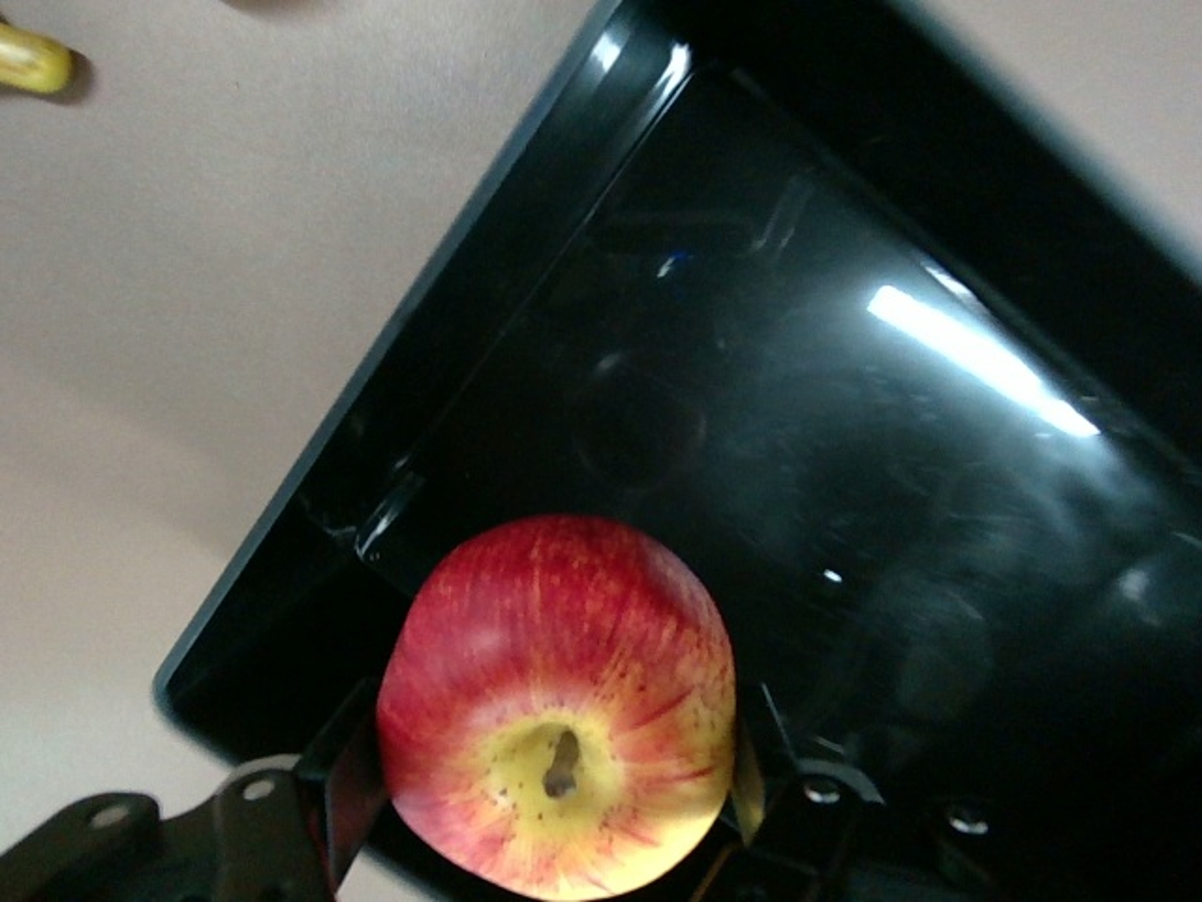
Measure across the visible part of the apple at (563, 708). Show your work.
Actual size ≈ 6.8 cm
Edges: (378, 708), (735, 708)
Size in pixels = 735 − 378 = 357 px
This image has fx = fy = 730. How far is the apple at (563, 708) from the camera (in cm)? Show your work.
Depth = focal length × actual size ÷ size in pixels = 730 × 6.8 ÷ 357 = 13.9 cm
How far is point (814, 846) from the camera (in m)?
0.096
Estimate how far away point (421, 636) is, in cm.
13.7
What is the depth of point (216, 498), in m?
0.292
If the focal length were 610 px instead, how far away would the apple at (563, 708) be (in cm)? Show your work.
Depth = focal length × actual size ÷ size in pixels = 610 × 6.8 ÷ 357 = 11.6 cm
